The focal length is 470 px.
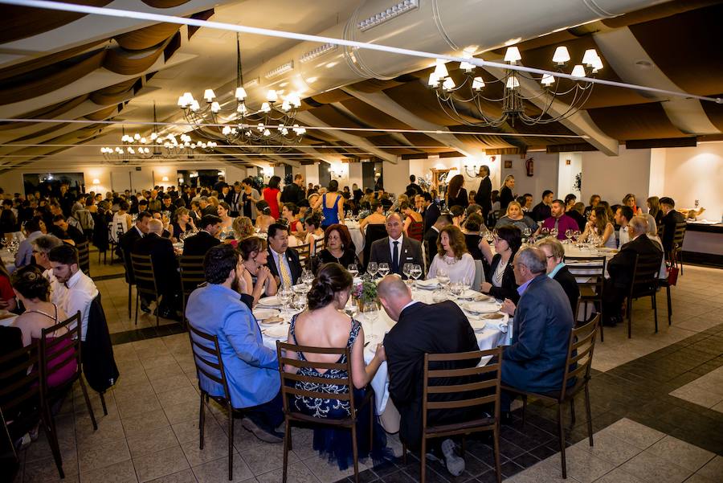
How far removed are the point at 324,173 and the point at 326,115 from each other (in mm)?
10820

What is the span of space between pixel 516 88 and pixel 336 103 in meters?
9.07

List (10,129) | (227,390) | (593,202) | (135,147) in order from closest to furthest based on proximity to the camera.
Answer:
(227,390) → (10,129) → (593,202) → (135,147)

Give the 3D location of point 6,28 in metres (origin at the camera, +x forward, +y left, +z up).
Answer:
(2.78, 2.08, 1.25)

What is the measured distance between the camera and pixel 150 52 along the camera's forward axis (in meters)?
5.19

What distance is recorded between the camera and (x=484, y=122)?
10219 mm

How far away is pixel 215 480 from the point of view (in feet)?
9.69

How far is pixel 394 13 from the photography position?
13.3 ft

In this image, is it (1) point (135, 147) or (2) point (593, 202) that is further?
(1) point (135, 147)

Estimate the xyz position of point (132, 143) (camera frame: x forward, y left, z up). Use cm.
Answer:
(1582, 763, 327)

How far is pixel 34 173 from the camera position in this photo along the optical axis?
22.1 metres

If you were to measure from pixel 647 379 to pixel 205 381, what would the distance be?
3.70 meters

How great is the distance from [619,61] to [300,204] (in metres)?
5.96

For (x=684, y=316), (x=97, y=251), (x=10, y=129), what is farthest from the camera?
(x=97, y=251)

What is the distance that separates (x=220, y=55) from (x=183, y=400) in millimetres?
6311

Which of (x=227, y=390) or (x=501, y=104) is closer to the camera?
(x=227, y=390)

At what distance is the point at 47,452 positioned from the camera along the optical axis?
3.29 metres

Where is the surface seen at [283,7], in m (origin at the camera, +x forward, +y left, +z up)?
(5.96, 0.97, 2.94)

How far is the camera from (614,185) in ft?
36.0

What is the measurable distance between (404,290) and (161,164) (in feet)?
85.2

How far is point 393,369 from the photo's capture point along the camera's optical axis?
2609 millimetres

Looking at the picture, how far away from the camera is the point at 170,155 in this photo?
21828 millimetres
